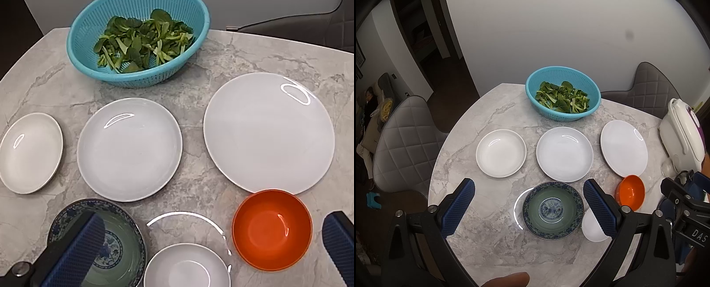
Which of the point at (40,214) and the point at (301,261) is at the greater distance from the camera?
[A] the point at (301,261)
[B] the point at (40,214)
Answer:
B
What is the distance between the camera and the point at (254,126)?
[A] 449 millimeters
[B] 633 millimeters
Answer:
A
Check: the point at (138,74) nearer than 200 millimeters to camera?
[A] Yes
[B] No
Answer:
B
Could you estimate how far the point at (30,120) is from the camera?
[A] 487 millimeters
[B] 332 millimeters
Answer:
A
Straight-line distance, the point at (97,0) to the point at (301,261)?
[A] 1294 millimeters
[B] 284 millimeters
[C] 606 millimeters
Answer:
C
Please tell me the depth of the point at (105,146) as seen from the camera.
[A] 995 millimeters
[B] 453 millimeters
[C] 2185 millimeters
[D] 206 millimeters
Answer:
B
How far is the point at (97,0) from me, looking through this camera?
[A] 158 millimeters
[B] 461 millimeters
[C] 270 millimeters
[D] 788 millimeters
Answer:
B
